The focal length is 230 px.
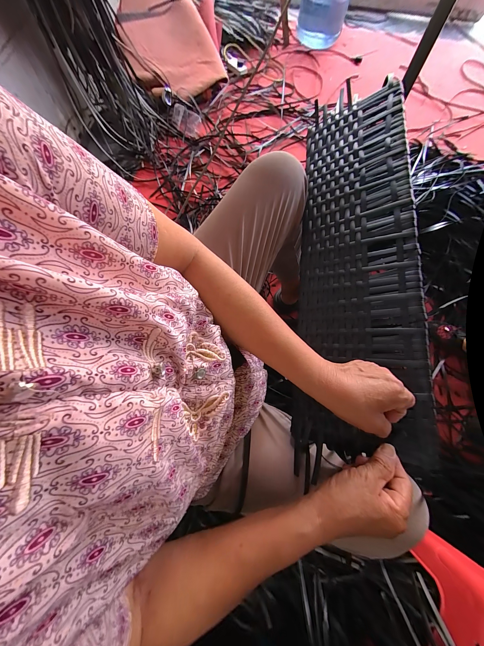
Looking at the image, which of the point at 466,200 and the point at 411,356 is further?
the point at 466,200

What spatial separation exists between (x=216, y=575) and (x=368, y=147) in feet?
2.262

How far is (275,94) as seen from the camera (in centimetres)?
120.3

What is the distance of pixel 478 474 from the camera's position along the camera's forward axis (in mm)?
694

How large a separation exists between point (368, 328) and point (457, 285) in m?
0.820

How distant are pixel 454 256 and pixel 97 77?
5.258 feet

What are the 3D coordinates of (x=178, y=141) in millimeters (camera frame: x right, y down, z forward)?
(-307, -872, 1101)

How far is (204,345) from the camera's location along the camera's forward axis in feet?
0.799

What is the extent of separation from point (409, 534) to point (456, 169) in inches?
56.15

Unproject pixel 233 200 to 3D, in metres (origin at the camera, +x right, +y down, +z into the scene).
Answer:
(-0.017, -0.239, 0.448)

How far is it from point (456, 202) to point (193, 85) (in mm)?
1366

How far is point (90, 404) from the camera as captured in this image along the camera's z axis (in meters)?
0.129

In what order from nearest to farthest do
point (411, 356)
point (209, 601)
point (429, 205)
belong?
1. point (209, 601)
2. point (411, 356)
3. point (429, 205)

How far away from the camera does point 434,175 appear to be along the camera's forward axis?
101.4 centimetres

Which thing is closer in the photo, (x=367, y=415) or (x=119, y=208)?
(x=119, y=208)

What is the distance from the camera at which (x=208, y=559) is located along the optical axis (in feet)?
0.797

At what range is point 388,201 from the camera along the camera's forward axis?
1.300 ft

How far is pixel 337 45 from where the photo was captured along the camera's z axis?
1.284 metres

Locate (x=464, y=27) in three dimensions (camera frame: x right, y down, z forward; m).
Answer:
(1.360, -1.802, 1.397)

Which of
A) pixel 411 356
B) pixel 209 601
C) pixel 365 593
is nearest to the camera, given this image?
pixel 209 601

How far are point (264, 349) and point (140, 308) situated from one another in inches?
6.16

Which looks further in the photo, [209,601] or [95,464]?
[209,601]

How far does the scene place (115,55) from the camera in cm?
93.0
